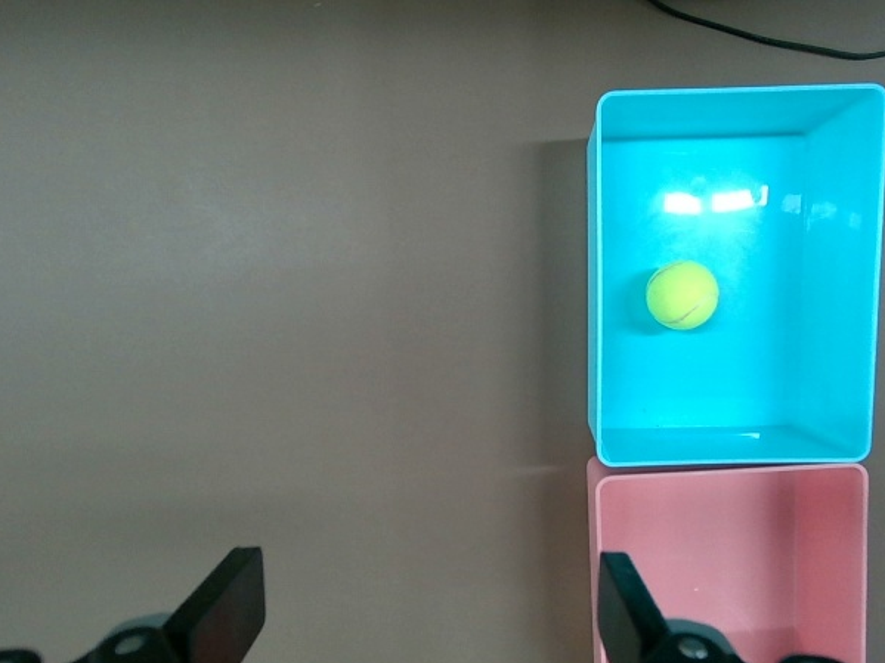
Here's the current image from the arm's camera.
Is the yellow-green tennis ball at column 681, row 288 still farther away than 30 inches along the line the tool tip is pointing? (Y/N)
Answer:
N
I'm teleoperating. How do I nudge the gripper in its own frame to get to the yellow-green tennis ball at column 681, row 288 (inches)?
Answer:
8.0 inches right; 3.1 inches up; 14.3 inches forward
